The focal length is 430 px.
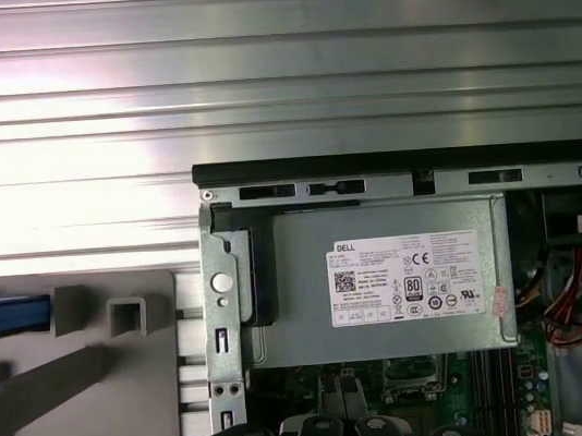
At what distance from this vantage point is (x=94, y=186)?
382 millimetres

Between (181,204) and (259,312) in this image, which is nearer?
(259,312)

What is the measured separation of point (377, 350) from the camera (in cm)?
21.2

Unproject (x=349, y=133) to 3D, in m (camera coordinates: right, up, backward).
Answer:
(0.052, 0.074, -0.380)

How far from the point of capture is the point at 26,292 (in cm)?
37.2

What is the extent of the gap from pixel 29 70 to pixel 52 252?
0.162 meters

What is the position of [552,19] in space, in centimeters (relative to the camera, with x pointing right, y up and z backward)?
(23.7, 18.1, -38.3)

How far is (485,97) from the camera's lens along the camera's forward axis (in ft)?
1.244

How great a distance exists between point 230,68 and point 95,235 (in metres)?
0.188

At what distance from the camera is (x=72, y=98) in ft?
1.275

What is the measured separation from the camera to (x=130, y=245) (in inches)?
14.87

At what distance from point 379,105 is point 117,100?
231mm

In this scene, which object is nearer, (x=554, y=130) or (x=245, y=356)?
(x=245, y=356)

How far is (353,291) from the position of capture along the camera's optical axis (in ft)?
0.701

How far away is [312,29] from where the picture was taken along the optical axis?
387mm

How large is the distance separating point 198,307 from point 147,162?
0.134 m

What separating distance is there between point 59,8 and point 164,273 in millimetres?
254

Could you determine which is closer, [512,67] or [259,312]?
[259,312]

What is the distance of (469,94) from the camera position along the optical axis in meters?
0.380

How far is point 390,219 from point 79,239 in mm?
286

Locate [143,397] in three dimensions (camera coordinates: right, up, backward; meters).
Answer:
(-0.124, -0.151, -0.363)
